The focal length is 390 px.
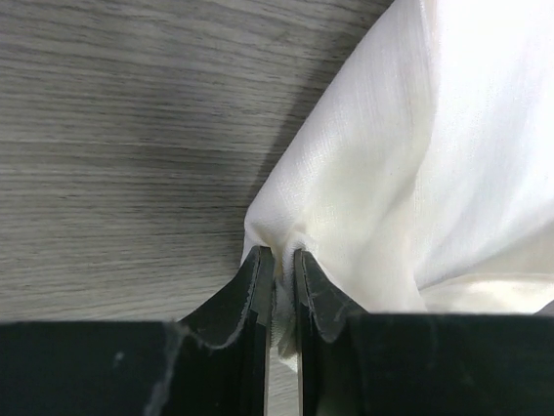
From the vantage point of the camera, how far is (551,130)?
20.7 cm

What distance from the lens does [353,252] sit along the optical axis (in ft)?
0.599

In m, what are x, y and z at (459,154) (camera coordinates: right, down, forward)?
(0.091, -0.027, 0.187)

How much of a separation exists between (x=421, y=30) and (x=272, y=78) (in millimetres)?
65

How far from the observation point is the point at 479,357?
0.102 ft

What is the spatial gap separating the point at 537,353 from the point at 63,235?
131 millimetres

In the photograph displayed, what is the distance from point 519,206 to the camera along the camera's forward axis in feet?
0.734

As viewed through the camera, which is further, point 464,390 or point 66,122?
point 66,122

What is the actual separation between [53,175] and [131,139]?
0.025 metres

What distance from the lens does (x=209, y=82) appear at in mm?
125

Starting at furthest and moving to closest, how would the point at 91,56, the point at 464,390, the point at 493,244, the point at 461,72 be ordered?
the point at 493,244, the point at 461,72, the point at 91,56, the point at 464,390

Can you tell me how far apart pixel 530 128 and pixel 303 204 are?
0.139m

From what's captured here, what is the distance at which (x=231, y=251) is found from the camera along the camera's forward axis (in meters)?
0.154

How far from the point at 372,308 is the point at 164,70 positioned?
148 millimetres

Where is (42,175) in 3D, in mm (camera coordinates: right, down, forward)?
(-70, -10, 116)

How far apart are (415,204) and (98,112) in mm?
145

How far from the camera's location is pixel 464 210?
205 millimetres

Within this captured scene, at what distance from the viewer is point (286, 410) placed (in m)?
0.211

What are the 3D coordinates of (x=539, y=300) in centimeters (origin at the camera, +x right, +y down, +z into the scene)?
(18.1, 6.4, 25.5)

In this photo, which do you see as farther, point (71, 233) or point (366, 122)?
point (366, 122)

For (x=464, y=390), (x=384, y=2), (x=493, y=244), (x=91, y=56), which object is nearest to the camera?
(x=464, y=390)

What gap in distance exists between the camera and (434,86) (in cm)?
16.3

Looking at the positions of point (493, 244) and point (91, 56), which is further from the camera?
point (493, 244)
